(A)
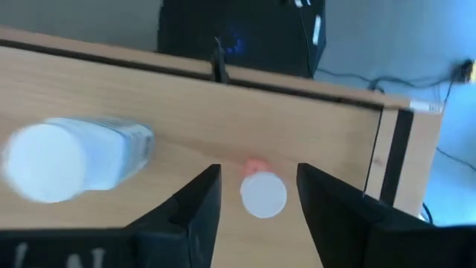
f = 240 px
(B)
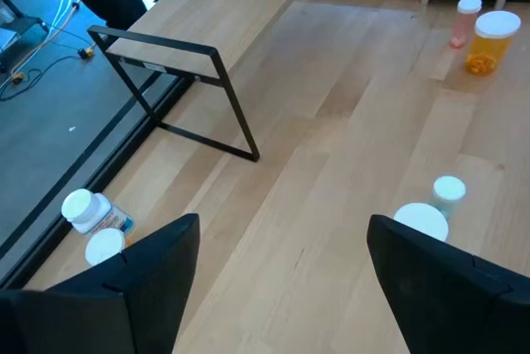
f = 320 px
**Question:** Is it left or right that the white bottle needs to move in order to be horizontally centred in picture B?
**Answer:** Right

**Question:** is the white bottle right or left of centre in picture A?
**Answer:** Left

